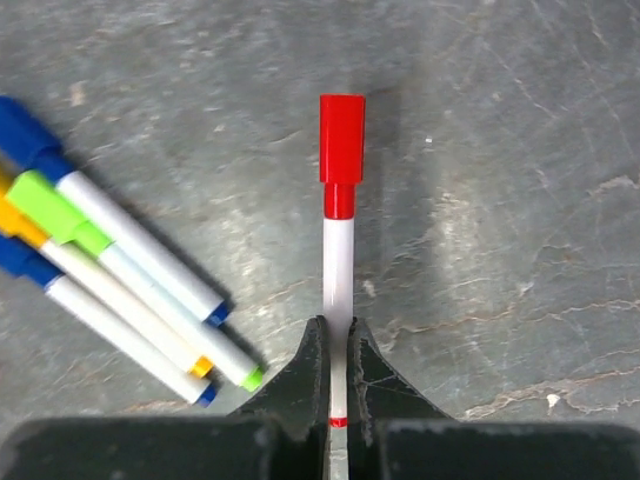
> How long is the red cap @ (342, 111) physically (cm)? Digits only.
3.3
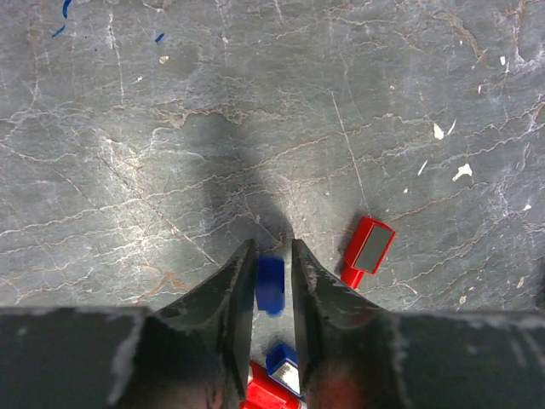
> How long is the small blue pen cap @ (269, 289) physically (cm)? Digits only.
2.6
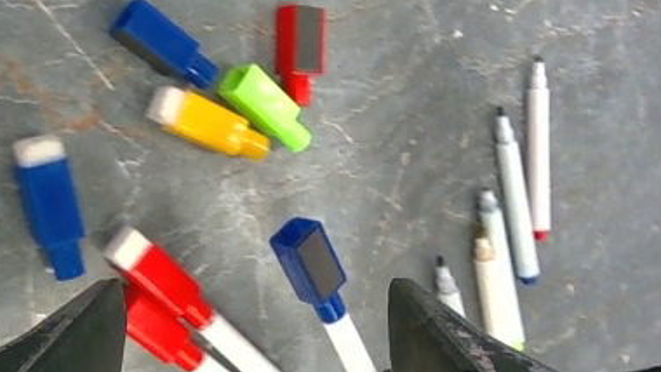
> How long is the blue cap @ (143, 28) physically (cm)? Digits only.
3.5
